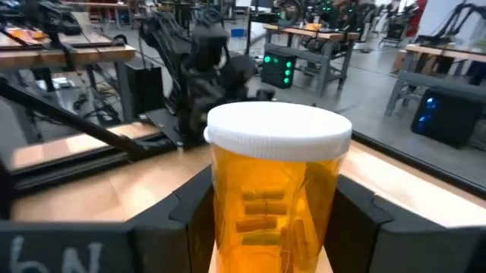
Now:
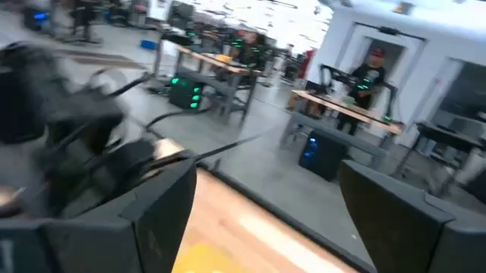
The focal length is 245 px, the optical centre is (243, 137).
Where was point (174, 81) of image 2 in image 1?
[266, 60]
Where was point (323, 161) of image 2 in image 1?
[447, 125]
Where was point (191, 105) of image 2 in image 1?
[284, 81]
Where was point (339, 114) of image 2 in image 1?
[473, 64]
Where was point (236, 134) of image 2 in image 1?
[333, 105]
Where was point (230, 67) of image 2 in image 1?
[320, 34]
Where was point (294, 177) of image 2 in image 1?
[406, 145]
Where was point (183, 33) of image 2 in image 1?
[269, 11]
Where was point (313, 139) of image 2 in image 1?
[430, 100]
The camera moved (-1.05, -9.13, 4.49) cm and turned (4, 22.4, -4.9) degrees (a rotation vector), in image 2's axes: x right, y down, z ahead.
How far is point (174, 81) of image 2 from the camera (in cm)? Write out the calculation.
Same point in image 1: (266, 60)
Lens distortion: small
With the camera's turn undone = (266, 60) rotated by (-4, -22.4, 4.9) degrees = (175, 74)
Parallax in y = 74 - 81 = -7 px, too small to triangulate
Depth by eye ~ 325.8 cm
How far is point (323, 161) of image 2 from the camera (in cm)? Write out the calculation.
Same point in image 1: (447, 125)
Lens distortion: small
With the camera's turn undone = (447, 125) rotated by (-4, -22.4, 4.9) degrees = (319, 153)
Parallax in y = 153 - 161 = -8 px, too small to triangulate
Depth by eye ~ 297.7 cm
